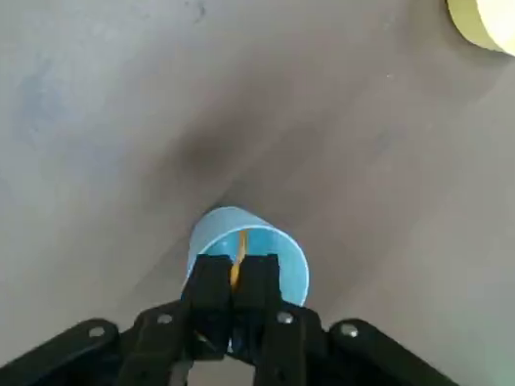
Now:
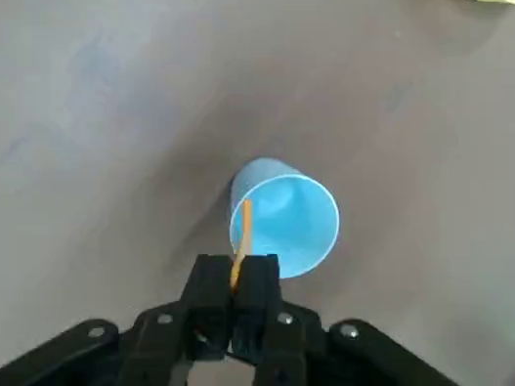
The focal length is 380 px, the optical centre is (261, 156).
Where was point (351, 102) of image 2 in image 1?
[331, 150]
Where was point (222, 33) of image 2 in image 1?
[189, 70]
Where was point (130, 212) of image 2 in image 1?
[77, 257]
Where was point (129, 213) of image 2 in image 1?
[76, 258]
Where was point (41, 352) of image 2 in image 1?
on the gripper
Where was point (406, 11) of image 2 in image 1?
[399, 54]
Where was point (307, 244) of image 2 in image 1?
hidden
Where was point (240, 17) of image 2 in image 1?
[211, 53]
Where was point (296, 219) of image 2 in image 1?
hidden
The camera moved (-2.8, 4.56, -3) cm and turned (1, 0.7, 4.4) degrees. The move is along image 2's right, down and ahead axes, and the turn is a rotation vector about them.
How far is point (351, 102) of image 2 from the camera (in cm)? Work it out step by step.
Same point in image 1: (331, 150)
Lens distortion: small
Corrected for the turn = (331, 150) rotated by (-1, -0.7, -4.4) degrees = (326, 151)
Parallax in y = 151 - 102 = 49 px
Pixels from centre = 151 - 156 = -5 px
Depth = (focal length · move down - pixels from centre · move ahead) / parallax = (380 · 4.56 - (-5) · (-3)) / 49 = (1732.8 - 15) / 49 = 1717.8 / 49 = 35.1 cm
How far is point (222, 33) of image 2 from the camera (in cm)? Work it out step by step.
Same point in image 1: (189, 70)
Lens distortion: small
Corrected for the turn = (189, 70) rotated by (-1, -0.7, -4.4) degrees = (178, 83)
Parallax in y = 83 - 33 = 50 px
Pixels from centre = 83 - 156 = -73 px
Depth = (focal length · move down - pixels from centre · move ahead) / parallax = (380 · 4.56 - (-73) · (-3)) / 50 = (1732.8 - 219) / 50 = 1513.8 / 50 = 30.3 cm
